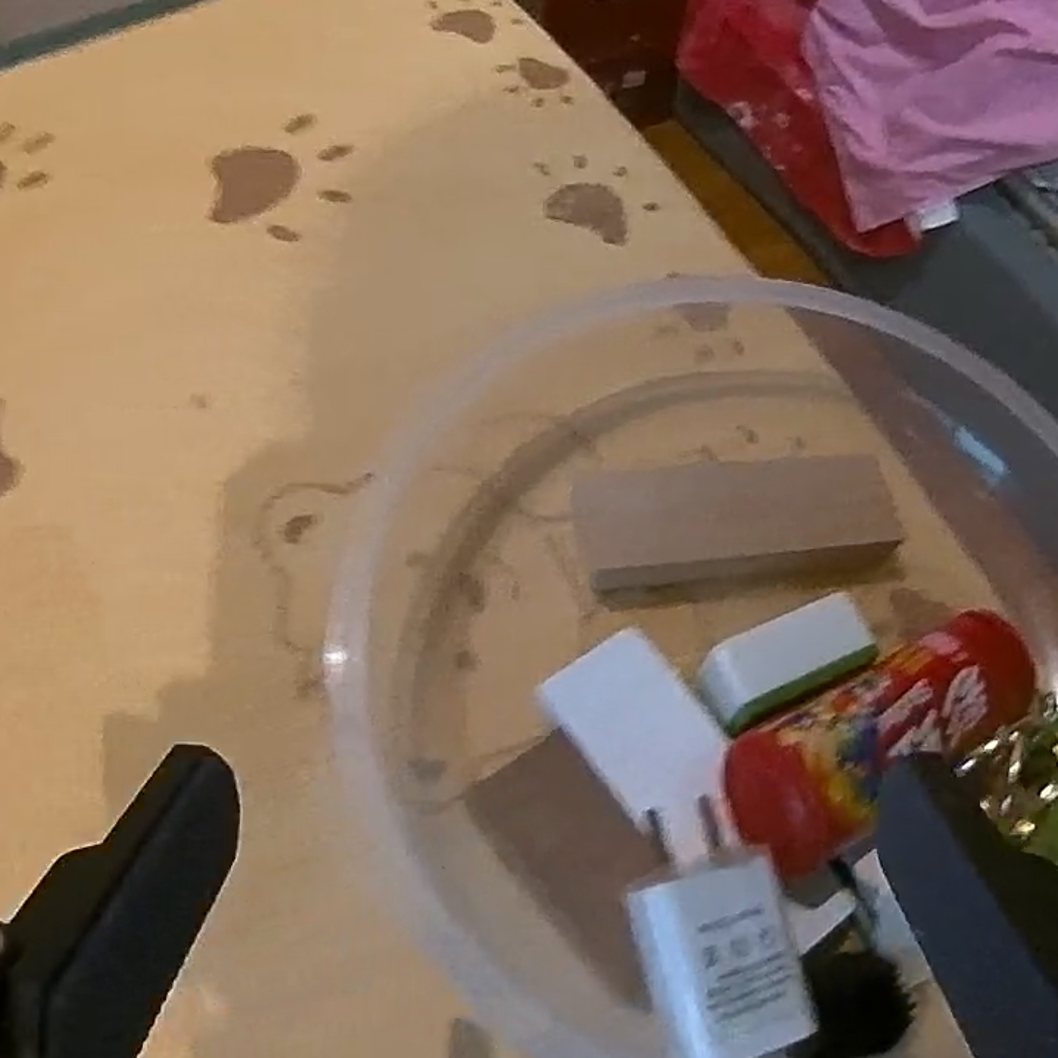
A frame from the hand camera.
1. Is the brown block at 799,511 over 2 centimeters wide? Return a boolean.
true
2. If the camera stays put, does the brown block at 799,511 need to go right or left to end up horizontally centred?
left
